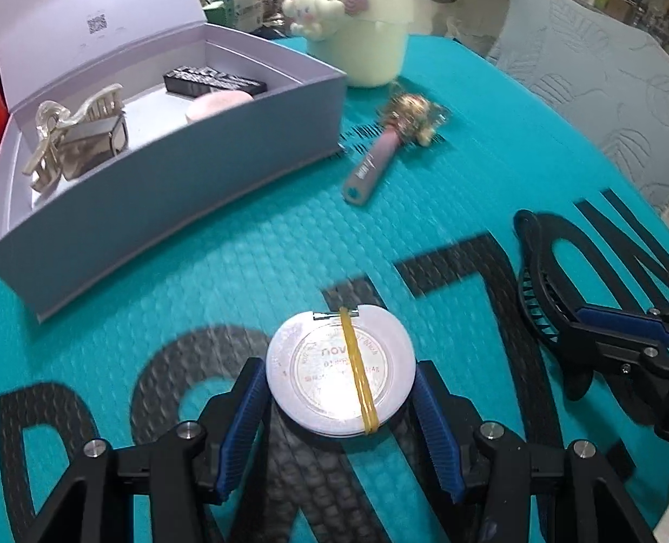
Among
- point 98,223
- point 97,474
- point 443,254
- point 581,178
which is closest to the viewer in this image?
point 97,474

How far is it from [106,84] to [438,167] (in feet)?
1.030

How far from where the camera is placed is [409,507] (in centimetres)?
10.0

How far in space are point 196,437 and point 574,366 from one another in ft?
0.530

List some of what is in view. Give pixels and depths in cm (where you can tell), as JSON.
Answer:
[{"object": "black clip", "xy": [541, 282], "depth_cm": 14.0}, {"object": "teal mat", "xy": [446, 216], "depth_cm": 18.8}, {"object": "round white compact", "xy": [340, 371], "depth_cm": 11.0}, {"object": "glittery charm", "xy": [392, 141], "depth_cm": 20.6}, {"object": "leaf-patterned cover", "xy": [618, 93]}, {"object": "open lilac box", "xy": [165, 157], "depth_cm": 13.3}]

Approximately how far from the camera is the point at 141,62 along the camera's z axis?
0.238 meters

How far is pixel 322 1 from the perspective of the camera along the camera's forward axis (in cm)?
19.7

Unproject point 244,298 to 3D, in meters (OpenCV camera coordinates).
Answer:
(-0.041, 0.012, 0.147)

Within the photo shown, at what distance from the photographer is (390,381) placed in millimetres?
108

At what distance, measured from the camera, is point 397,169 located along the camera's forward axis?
0.209 metres

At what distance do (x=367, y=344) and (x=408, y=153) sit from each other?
0.158 m

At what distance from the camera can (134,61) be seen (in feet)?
0.761

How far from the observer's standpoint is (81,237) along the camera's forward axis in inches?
4.86

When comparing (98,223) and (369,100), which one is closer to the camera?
(98,223)

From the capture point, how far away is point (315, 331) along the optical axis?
11.8 centimetres

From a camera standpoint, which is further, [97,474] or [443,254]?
[443,254]

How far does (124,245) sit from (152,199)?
0.029 meters

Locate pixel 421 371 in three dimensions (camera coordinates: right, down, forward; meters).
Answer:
(0.030, 0.034, 0.107)
